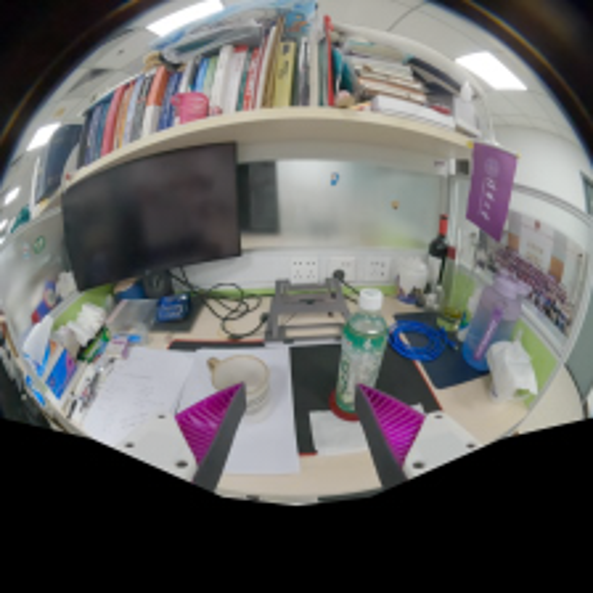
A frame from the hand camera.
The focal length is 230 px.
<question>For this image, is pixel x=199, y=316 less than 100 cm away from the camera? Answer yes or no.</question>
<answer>Yes</answer>
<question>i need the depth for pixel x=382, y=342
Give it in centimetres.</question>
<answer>27.2</answer>
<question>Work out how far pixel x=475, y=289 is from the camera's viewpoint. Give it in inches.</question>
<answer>17.6</answer>
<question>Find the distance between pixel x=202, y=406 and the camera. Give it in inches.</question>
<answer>4.4</answer>
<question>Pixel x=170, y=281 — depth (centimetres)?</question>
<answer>64.6</answer>
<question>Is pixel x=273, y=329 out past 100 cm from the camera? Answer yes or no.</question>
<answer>No</answer>
